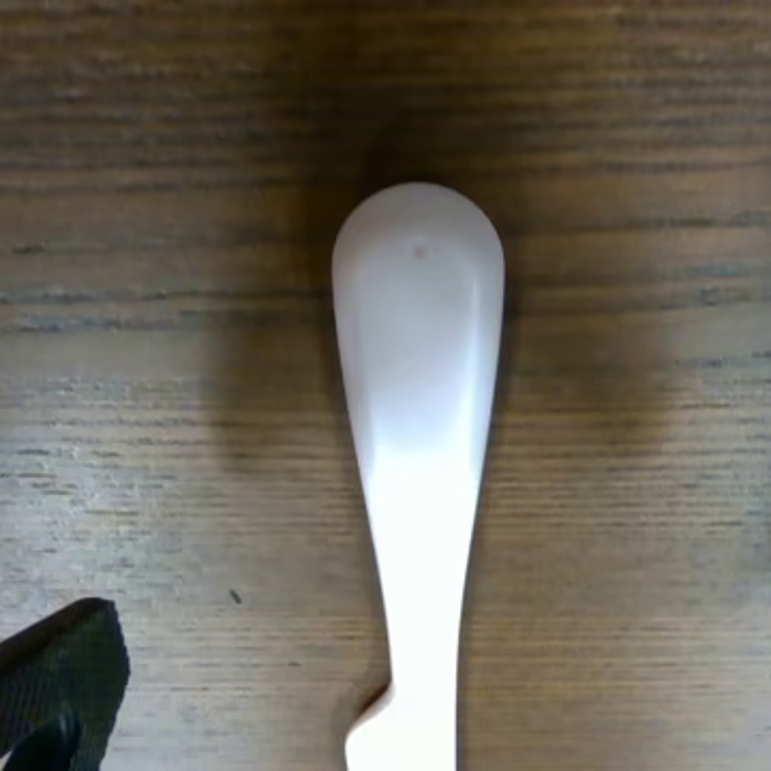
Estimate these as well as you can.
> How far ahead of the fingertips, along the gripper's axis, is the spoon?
12 mm
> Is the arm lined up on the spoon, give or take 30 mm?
no
